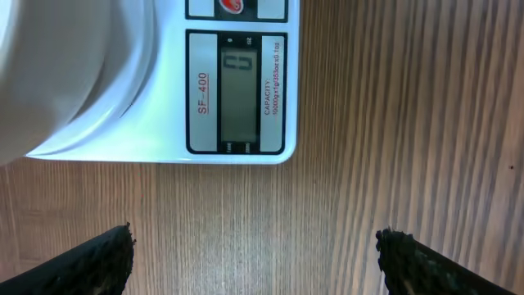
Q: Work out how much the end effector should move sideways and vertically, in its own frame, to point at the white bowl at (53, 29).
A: left by 62 millimetres, up by 69 millimetres
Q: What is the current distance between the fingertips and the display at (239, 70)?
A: around 93 millimetres
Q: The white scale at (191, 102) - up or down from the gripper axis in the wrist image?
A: up
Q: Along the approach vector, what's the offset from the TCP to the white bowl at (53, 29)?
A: around 15 millimetres
